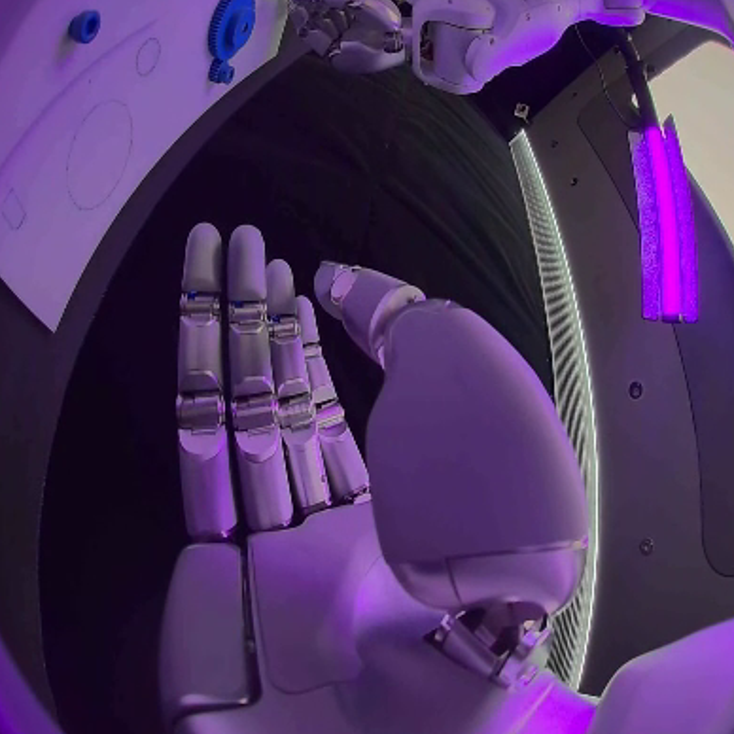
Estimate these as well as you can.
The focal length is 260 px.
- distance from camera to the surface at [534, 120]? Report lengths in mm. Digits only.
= 1706
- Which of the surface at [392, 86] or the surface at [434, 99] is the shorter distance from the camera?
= surface at [392, 86]
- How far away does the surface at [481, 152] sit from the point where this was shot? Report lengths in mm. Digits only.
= 1404
